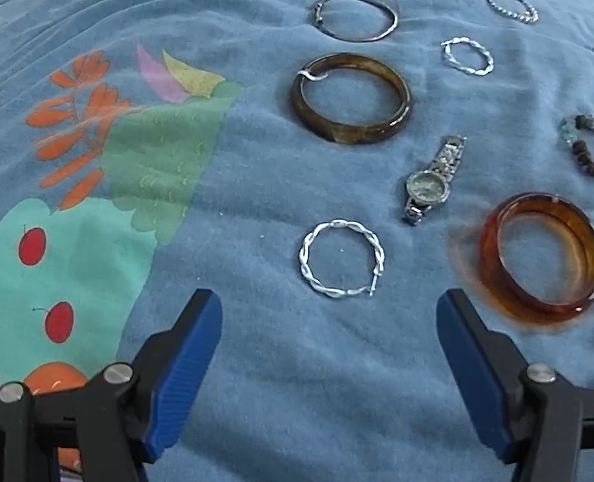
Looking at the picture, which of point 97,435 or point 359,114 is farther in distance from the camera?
point 359,114

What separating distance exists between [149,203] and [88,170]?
0.06 metres

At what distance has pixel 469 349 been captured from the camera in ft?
0.29

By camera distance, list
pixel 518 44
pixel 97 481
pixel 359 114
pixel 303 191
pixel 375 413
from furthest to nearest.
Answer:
pixel 518 44 > pixel 359 114 > pixel 303 191 > pixel 375 413 > pixel 97 481

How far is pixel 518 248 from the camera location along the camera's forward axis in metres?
0.19

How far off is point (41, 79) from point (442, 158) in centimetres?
31.8

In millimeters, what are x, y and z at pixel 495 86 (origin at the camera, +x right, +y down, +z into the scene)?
(139, -106, 237)

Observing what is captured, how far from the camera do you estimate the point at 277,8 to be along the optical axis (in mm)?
281

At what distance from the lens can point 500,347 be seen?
3.22 inches

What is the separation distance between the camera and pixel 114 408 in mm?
69

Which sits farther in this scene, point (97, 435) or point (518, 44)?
point (518, 44)

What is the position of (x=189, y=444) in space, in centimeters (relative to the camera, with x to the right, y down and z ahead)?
(-4.6, 8.6, 14.6)

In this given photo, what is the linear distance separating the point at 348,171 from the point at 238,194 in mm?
60

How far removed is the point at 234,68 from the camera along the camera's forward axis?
25.0 cm

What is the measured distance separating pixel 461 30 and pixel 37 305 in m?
0.35

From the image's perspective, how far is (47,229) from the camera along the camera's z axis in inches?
7.99

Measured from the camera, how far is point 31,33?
1.029ft

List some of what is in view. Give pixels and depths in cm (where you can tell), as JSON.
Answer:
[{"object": "watch", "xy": [433, 179], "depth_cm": 20.9}, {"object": "small twisted ring", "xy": [468, 57]}, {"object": "dark bangle", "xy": [352, 98]}, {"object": "amber bangle", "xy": [542, 258]}, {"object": "thin silver bangle", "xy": [356, 18]}, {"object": "twisted silver hoop", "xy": [340, 258]}]
